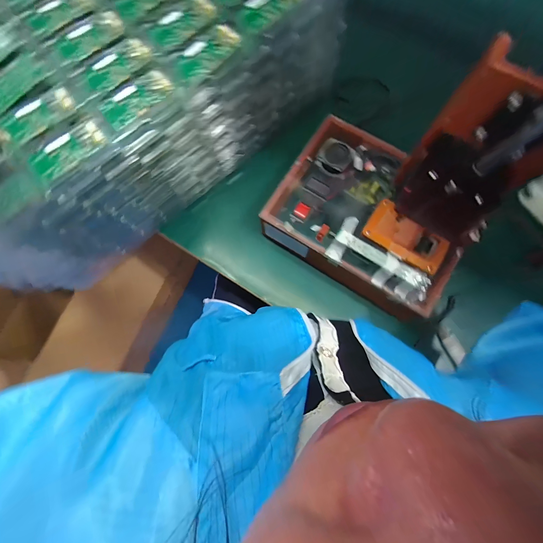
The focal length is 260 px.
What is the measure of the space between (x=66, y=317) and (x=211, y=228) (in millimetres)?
671

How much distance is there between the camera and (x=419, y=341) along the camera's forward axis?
473mm

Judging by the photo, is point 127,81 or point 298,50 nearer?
point 127,81

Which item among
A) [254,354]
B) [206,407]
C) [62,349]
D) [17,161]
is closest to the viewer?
[206,407]

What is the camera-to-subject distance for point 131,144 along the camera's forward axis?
1.141 ft

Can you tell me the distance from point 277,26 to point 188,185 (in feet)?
0.906

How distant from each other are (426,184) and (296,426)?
335mm

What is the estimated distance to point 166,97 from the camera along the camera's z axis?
0.353m

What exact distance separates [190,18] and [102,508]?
0.553 m

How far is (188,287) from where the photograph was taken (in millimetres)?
1215

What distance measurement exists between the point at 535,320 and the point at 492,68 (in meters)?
0.262

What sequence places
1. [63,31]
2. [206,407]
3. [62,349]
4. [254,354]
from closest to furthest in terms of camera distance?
[206,407] → [254,354] → [63,31] → [62,349]

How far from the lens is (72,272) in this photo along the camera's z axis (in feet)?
1.454

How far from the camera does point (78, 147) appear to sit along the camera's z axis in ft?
1.104

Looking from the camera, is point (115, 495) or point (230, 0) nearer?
point (115, 495)

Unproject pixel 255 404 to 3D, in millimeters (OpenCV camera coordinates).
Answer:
(-12, 101, 198)

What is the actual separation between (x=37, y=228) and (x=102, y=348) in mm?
768

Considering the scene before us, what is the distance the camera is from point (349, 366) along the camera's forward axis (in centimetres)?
27.0

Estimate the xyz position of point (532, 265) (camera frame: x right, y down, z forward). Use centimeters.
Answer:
(45.2, -1.0, 45.1)

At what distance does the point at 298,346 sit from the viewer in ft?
0.927

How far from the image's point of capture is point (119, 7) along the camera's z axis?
14.91 inches

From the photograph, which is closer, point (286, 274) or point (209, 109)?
point (209, 109)

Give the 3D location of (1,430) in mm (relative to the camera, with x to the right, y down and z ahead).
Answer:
(-223, 131, 216)
